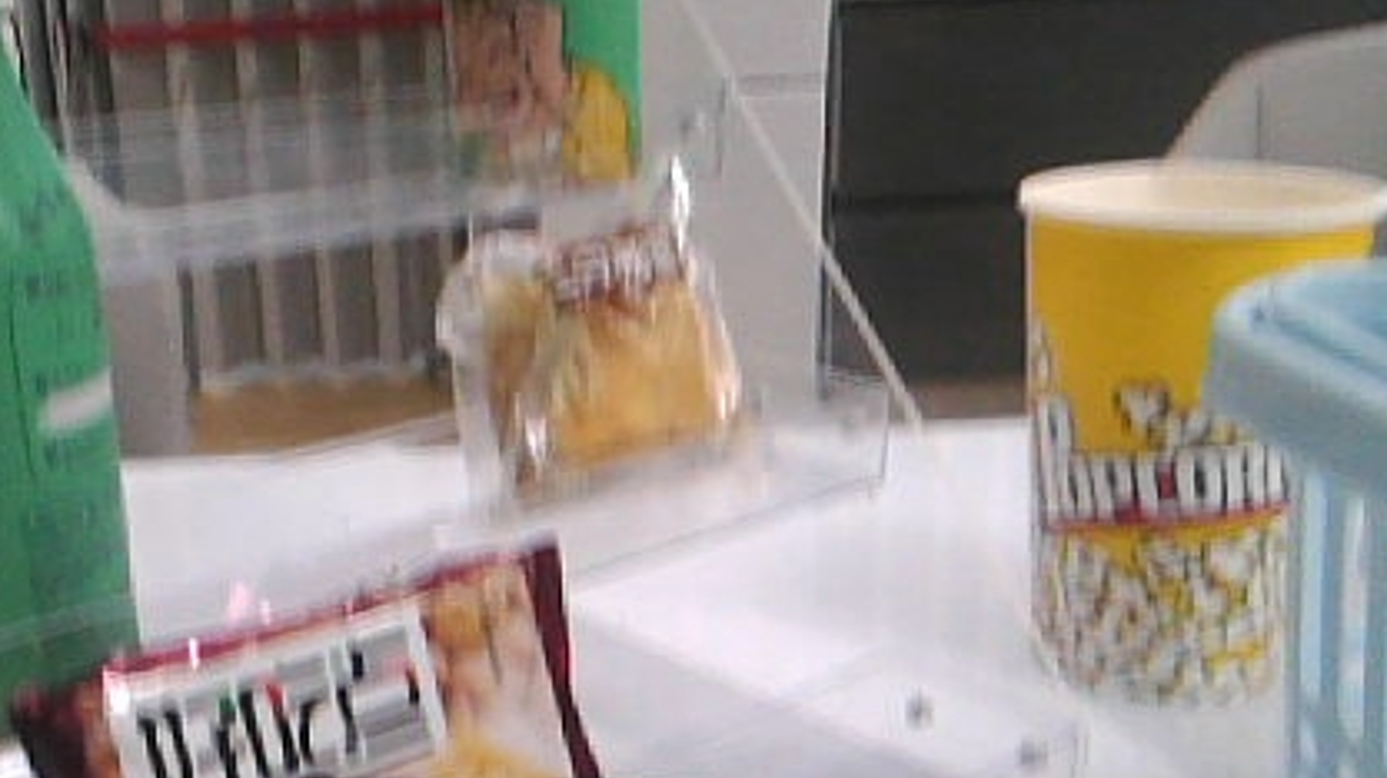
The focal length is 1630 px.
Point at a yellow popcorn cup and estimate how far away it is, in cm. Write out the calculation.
Location: (1155, 497)
Endpoints: (1204, 164), (1204, 699)
Span in the image = 699 − 164 = 535 px
Actual span ≈ 20.3 cm
Distance = focal length × actual span / span in the image = 1630 × 20.3 / 535 = 61.8 cm
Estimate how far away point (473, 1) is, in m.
0.53
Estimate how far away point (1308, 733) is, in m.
0.38
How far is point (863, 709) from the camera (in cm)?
61.0
